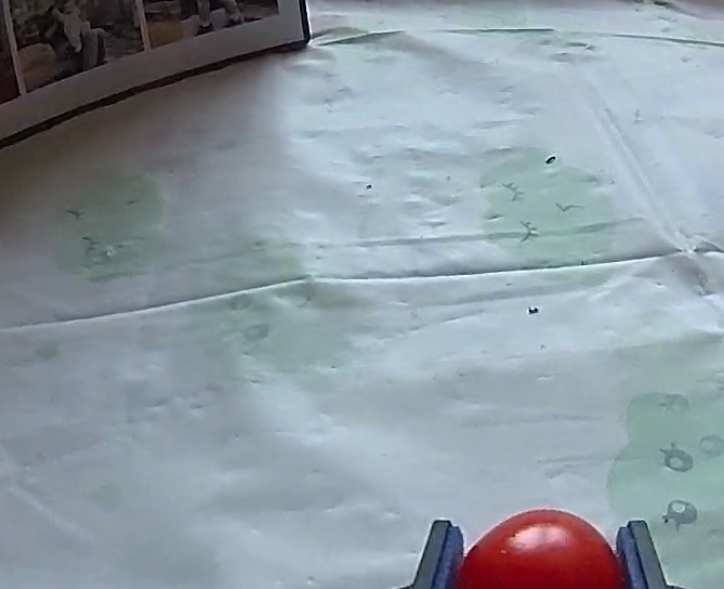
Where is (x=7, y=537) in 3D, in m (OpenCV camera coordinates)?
(-0.090, 0.053, 0.138)

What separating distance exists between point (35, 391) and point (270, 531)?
8.5 centimetres

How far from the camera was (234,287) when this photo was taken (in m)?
0.192

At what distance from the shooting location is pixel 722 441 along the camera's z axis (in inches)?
5.49

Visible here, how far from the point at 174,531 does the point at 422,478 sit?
0.057 m

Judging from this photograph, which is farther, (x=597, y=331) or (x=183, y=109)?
(x=183, y=109)

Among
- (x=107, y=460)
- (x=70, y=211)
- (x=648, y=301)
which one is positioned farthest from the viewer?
(x=70, y=211)

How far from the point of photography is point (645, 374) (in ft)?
0.514

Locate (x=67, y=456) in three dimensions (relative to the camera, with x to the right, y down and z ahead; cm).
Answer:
(-7.6, 3.7, 15.4)

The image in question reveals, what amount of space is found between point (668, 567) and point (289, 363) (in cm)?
10.3

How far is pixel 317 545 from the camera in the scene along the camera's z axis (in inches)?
5.16

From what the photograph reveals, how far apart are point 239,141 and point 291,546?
0.171 metres

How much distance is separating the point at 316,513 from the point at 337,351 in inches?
1.85

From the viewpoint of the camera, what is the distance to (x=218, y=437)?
0.154 metres

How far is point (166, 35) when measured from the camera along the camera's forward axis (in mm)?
302

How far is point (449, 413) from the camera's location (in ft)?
0.505

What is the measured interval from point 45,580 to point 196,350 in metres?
0.072

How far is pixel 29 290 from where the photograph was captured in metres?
0.203

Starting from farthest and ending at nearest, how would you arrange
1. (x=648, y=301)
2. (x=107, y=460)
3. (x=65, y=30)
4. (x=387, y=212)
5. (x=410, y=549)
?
1. (x=65, y=30)
2. (x=387, y=212)
3. (x=648, y=301)
4. (x=107, y=460)
5. (x=410, y=549)

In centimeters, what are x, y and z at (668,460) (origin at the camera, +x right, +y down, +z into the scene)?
(6.9, 3.8, 13.7)

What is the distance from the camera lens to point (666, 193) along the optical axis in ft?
0.708

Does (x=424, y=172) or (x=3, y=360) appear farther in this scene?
(x=424, y=172)
